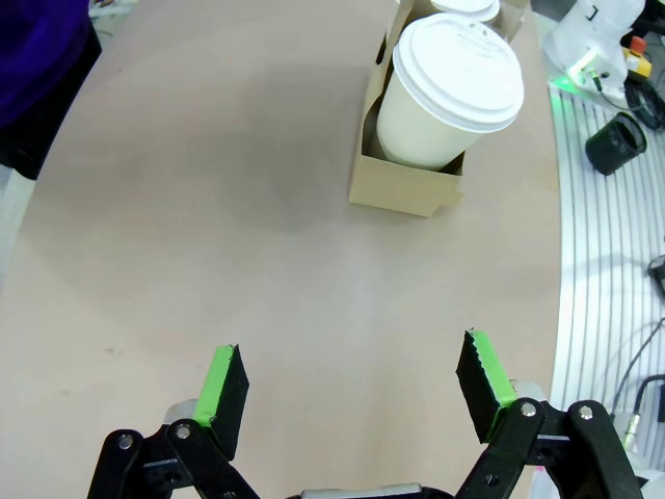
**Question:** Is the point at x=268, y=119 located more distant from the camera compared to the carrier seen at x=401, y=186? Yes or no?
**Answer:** Yes

